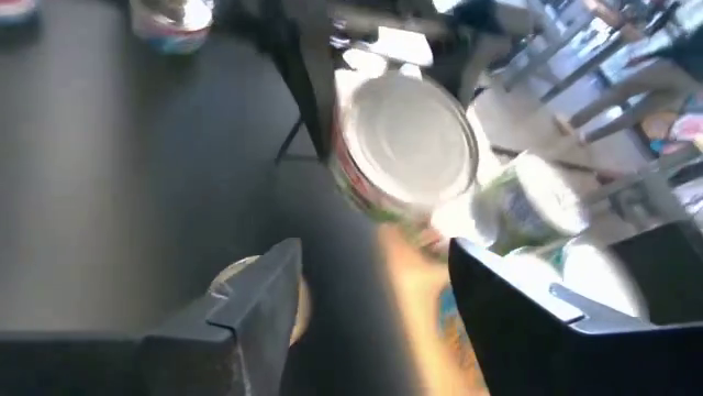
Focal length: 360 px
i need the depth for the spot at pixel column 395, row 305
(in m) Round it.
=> 0.43
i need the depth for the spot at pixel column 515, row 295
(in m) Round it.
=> 0.07
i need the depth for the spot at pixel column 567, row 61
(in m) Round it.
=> 3.25
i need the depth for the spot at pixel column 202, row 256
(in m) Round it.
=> 0.35
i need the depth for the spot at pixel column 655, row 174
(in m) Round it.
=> 2.54
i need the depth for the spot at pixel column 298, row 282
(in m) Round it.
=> 0.10
